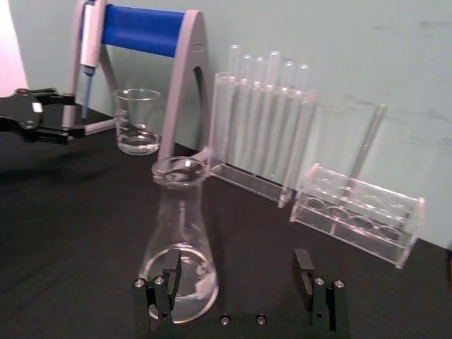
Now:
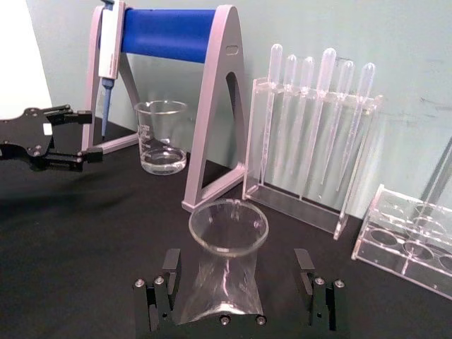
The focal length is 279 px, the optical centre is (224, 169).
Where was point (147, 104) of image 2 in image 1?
[125, 92]
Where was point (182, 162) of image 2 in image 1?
[155, 145]
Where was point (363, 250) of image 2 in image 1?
[300, 215]
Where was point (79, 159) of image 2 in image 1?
[65, 134]
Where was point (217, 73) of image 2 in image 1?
[185, 66]
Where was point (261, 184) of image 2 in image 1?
[223, 164]
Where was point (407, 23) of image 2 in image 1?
[333, 35]
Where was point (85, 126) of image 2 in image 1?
[66, 108]
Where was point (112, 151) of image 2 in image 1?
[91, 134]
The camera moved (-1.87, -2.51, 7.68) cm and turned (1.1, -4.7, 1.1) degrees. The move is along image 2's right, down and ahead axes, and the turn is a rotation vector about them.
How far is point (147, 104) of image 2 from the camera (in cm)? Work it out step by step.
Match in image 1: (125, 92)
Lens distortion: small
Without the rotation = (125, 92) rotated by (-1.1, 4.7, -1.1) degrees = (149, 101)
Parallax in y = 101 - 104 = -3 px, too small to triangulate
Estimated depth ≈ 51.3 cm
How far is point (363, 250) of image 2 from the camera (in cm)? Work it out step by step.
Match in image 1: (300, 215)
Lens distortion: small
Without the rotation = (300, 215) rotated by (-1.1, 4.7, -1.1) degrees = (326, 220)
Parallax in x = 326 - 363 = -37 px
Pixels from centre = 326 - 224 = 102 px
Depth = (focal length × move right - pixels from centre × move ahead) / parallax = (279 × (-1.87) - 102 × 7.68) / (-37) = (-521.73 - 783.36) / (-37) = -1305.09 / (-37) = 35.3 cm
